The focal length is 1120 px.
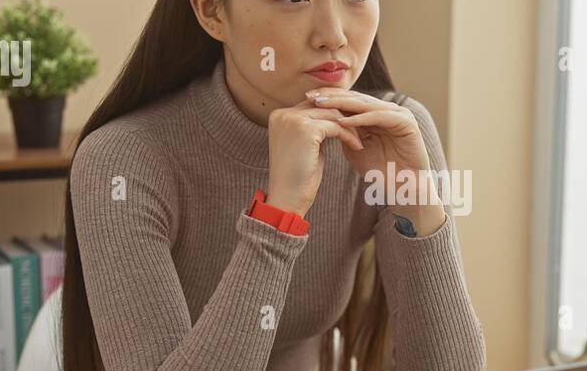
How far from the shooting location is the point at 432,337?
1.37m

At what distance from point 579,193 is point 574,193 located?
18 millimetres

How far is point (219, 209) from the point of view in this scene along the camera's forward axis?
142cm

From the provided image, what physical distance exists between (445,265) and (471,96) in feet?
4.13

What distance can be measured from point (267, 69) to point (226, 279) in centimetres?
30

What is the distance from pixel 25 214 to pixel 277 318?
1459 mm

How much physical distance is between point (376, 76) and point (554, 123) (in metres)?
1.14

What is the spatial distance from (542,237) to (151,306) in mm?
1642

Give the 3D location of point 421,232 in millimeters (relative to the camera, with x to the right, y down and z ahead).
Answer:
(155, 56, 1348)

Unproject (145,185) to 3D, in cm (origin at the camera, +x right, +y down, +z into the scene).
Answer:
(-17, 0, 131)

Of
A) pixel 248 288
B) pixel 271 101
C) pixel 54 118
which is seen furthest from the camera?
pixel 54 118

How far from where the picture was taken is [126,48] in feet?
8.59

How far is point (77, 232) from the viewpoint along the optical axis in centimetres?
128

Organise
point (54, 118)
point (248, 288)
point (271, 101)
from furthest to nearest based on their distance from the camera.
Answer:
point (54, 118)
point (271, 101)
point (248, 288)

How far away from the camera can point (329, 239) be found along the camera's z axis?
1.48m

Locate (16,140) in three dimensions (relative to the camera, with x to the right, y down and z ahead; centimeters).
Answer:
(-54, -9, 228)

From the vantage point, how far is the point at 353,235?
1.50 m

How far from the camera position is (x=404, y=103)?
1.56 metres

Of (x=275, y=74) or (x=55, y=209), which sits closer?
(x=275, y=74)

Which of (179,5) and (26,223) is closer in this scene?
(179,5)

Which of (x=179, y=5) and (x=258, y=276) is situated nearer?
(x=258, y=276)

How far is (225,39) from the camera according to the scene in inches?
55.2

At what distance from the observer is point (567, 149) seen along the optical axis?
2.60 m
